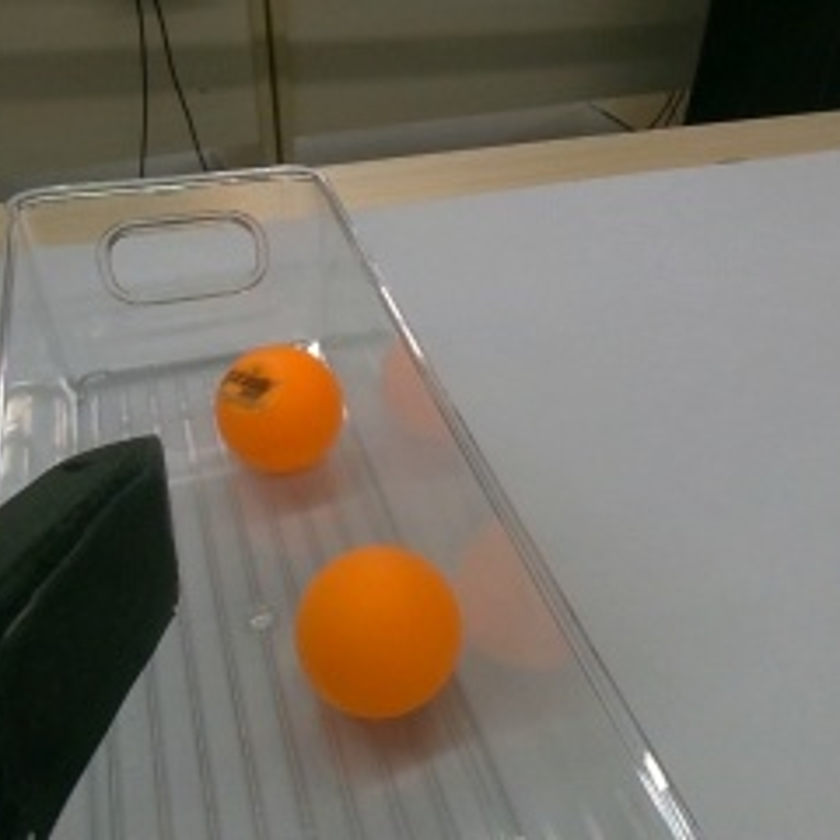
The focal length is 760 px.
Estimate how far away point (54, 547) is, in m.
0.069
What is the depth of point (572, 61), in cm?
161.8
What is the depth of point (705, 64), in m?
1.382
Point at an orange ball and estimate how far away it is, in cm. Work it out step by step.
Pixel: (379, 628)
Opposite edges: (378, 547), (378, 715)
Apparent size = 715 - 547 = 168 px
Real size ≈ 3.9 cm
Depth = focal length × real size / apparent size = 760 × 3.9 / 168 = 17.6 cm
